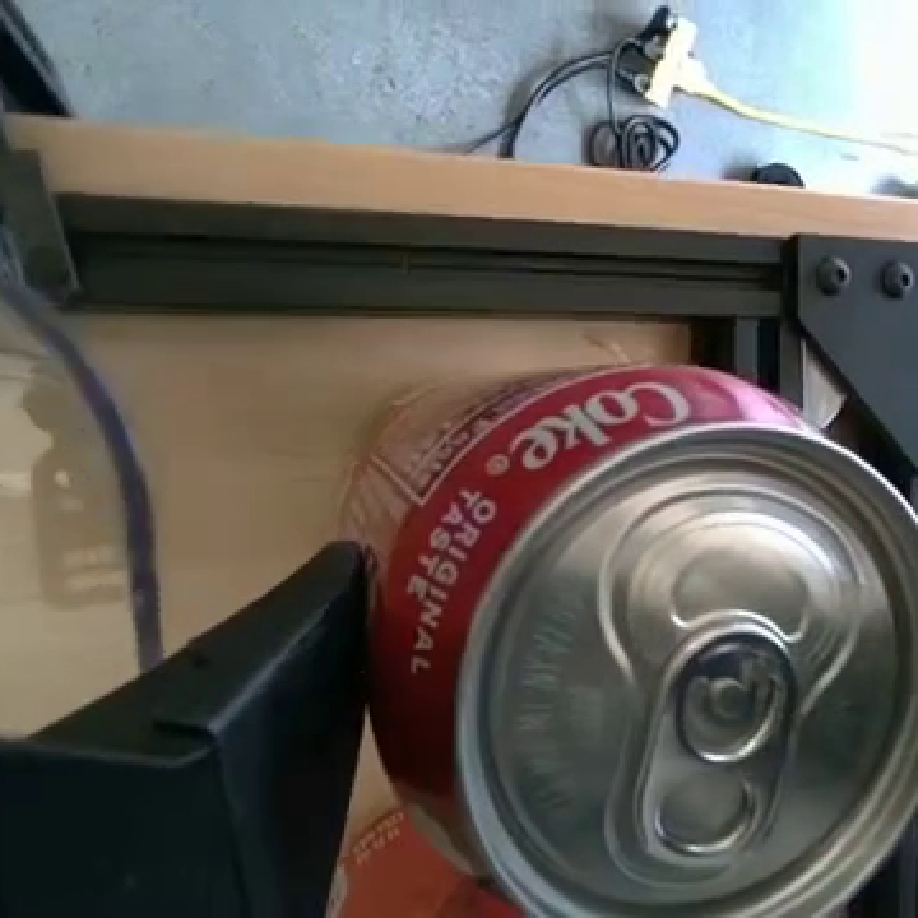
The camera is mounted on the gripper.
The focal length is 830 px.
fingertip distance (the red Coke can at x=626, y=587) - 3cm
